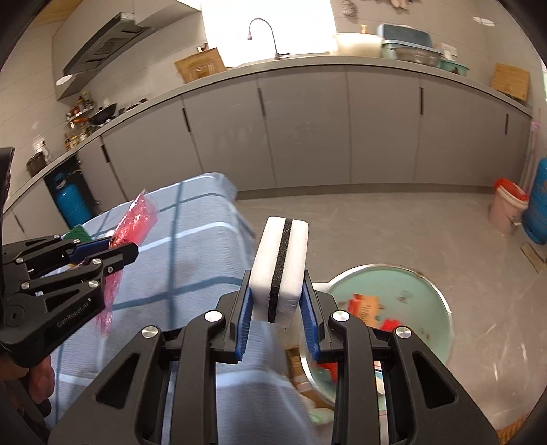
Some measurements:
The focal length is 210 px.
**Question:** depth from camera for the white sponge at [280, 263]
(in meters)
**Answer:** 0.110 m

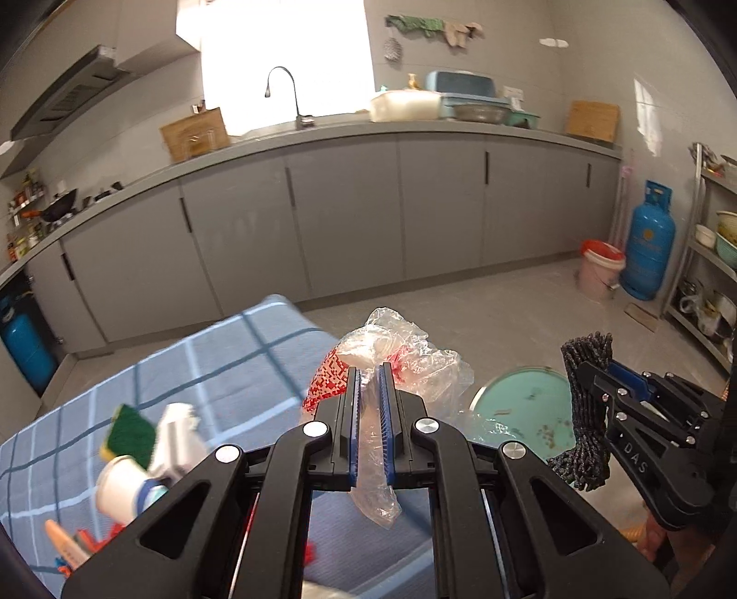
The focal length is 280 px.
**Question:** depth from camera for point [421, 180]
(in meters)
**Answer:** 1.057 m

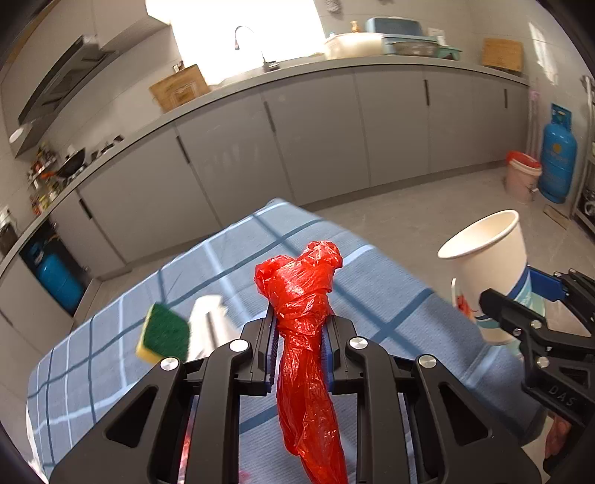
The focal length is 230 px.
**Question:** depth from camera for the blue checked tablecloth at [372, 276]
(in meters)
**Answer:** 0.261 m

